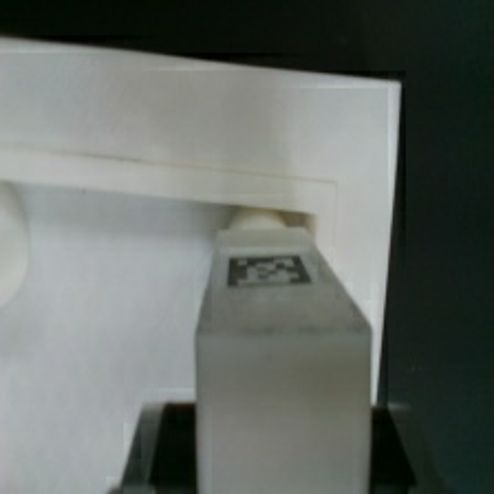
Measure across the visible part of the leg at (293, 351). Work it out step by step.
Physical size ~ 3.1 cm
Opposite edges: (197, 351), (369, 351)
Size in the image = 369 - 197 = 172 px
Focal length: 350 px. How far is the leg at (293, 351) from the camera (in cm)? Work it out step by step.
Depth = focal length * physical size / size in the image = 350 * 3.1 / 172 = 6.3 cm
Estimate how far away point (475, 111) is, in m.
0.149
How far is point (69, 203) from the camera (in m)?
0.149
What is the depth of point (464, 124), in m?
0.150
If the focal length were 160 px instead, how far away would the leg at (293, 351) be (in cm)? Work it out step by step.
Depth = focal length * physical size / size in the image = 160 * 3.1 / 172 = 2.9 cm
